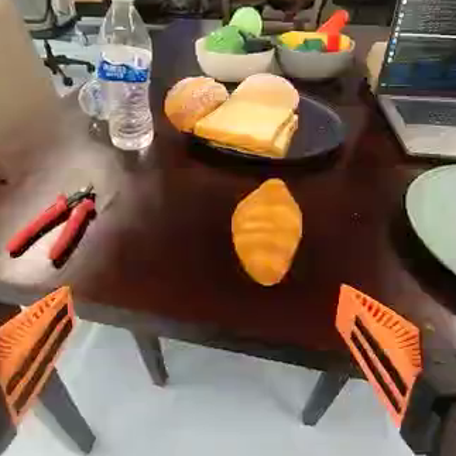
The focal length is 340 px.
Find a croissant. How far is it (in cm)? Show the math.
Location: (268, 213)
Edge pixels: (236, 253), (301, 213)
Size in pixels = sqrt((301 - 236)**2 + (253 - 213)**2) = 76 px
Real size ~ 7.1 cm
Distance = focal length * real size / size in pixels = 340 * 7.1 / 76 = 31.8 cm
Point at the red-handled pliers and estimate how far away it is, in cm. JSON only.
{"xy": [81, 202], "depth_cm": 37.9}
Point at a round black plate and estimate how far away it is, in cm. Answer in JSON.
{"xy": [319, 136], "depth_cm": 49.5}
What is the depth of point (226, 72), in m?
0.65
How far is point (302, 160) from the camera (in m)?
0.44
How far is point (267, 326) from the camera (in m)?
0.27
